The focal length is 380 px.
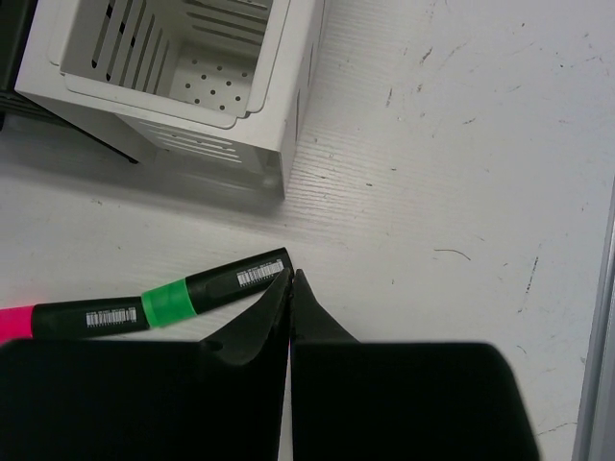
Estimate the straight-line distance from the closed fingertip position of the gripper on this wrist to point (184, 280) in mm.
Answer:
134

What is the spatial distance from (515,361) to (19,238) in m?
0.373

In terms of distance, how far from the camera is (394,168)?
0.281 metres

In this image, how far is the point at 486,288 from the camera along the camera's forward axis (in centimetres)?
28.1

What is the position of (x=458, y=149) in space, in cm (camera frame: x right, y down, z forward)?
(11.4, -6.6, 28.4)

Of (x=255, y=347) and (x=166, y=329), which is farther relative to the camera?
(x=166, y=329)

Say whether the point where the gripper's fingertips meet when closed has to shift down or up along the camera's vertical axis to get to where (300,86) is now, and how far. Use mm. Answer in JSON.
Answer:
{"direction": "up", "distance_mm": 86}

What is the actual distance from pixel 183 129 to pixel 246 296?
144 millimetres

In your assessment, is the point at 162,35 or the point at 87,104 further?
the point at 162,35

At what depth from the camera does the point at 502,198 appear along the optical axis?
0.284m

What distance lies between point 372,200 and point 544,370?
0.601 ft

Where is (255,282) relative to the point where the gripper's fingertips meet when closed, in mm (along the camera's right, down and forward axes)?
(-30, 16, 111)

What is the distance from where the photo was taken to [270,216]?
275mm

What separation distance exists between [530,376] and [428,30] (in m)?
0.274

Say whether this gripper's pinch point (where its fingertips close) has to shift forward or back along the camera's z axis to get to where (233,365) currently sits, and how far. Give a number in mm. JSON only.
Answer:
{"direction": "back", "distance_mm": 107}

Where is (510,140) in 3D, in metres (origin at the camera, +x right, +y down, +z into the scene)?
(0.156, -0.073, 0.286)

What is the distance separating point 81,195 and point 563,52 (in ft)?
1.253

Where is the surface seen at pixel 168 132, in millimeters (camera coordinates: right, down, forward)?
(-73, -54, 196)

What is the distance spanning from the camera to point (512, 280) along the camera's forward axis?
11.11 inches

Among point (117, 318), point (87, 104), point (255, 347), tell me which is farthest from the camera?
point (117, 318)

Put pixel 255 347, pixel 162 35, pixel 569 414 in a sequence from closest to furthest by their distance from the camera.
pixel 255 347 → pixel 162 35 → pixel 569 414

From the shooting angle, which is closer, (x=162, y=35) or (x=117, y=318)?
(x=162, y=35)

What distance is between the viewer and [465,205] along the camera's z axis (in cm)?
28.3

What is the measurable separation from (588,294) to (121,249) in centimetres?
35.1

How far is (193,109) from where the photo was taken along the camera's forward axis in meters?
0.145

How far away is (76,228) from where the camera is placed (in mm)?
267

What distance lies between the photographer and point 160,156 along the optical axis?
10.72 inches
